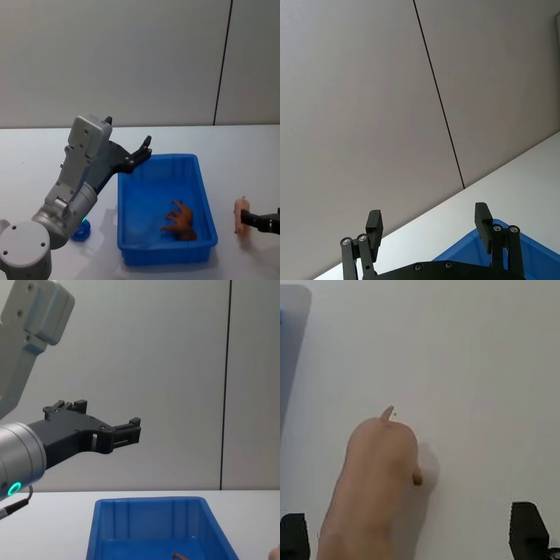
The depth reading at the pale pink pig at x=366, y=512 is 20 centimeters.
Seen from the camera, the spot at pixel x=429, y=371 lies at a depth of 28 centimeters.
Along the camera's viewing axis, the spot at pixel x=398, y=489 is 21 centimeters out.
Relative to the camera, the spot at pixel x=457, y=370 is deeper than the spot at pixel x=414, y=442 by 6 centimeters.
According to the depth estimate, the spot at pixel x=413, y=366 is 28 centimeters from the camera.
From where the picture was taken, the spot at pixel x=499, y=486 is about 24 centimeters away.
